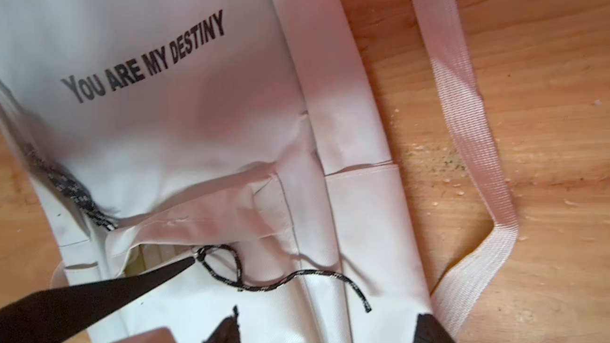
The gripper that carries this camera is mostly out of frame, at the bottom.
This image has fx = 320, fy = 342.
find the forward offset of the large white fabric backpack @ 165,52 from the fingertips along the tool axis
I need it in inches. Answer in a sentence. The approach depth from the fingertips to the large white fabric backpack @ 165,52 is about 8.0 in.
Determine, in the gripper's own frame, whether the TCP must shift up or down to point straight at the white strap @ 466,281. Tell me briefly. Move down.
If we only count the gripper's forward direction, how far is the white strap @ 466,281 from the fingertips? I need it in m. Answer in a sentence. For the fingertips to be even with the white strap @ 466,281, the arm must advance 0.099 m.
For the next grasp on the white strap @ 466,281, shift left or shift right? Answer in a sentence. In the photo, the white strap @ 466,281 is found to the right of the gripper.
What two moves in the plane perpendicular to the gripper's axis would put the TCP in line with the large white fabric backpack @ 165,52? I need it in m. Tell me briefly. The gripper should go 0.129 m left and 0.039 m up.
